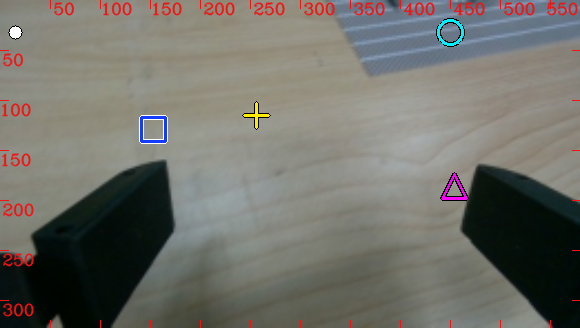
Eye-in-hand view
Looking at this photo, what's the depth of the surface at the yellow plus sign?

5.6 in.

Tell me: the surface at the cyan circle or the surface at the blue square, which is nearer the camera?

The surface at the blue square.

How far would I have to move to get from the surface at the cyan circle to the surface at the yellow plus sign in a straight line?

5.2 in.

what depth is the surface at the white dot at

6.3 in.

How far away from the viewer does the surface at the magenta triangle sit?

5.2 in.

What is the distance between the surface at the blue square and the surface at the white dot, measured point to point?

4.2 in.

